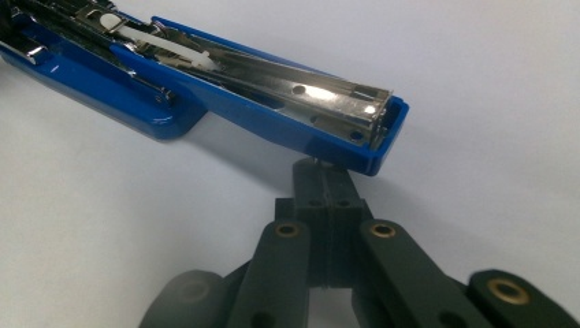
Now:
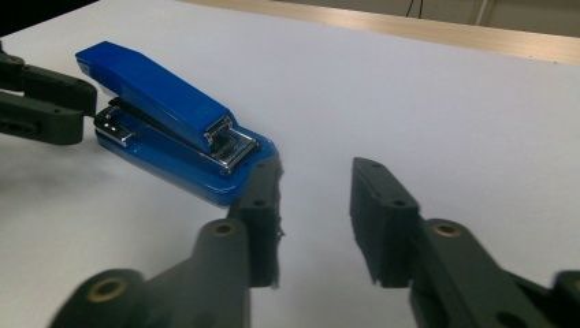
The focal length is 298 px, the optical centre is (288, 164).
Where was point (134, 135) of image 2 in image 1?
[46, 50]
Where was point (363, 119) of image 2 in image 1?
[334, 41]
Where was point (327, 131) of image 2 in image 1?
[291, 54]
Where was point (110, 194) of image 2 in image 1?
[20, 125]
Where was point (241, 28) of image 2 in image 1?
out of view
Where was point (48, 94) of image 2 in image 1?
out of view
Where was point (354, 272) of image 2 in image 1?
hidden
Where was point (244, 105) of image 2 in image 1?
[193, 20]
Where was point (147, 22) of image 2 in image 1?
out of view
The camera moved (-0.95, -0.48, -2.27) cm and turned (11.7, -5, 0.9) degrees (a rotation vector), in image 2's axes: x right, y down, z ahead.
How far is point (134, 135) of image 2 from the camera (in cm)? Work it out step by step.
Match in image 1: (46, 50)
Lens distortion: small
Corrected for the turn = (46, 50) rotated by (-11.7, 5, -0.9) degrees = (96, 123)
Parallax in x = 96 - 134 = -38 px
Pixels from centre = 96 - 288 = -192 px
Depth = (focal length · move right - pixels from centre · move ahead) / parallax = (298 · (-0.95) - (-192) · (-2.27)) / (-38) = (-283.1 - 435.84) / (-38) = -718.94 / (-38) = 18.9 cm
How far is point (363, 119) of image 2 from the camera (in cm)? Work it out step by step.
Match in image 1: (334, 41)
Lens distortion: small
Corrected for the turn = (334, 41) rotated by (-11.7, 5, -0.9) degrees = (356, 105)
Parallax in y = 105 - 119 = -14 px
Pixels from centre = 105 - 164 = -59 px
Depth = (focal length · move down - pixels from centre · move ahead) / parallax = (298 · (-0.48) - (-59) · (-2.27)) / (-14) = (-143.04 - 133.93) / (-14) = -276.97 / (-14) = 19.8 cm
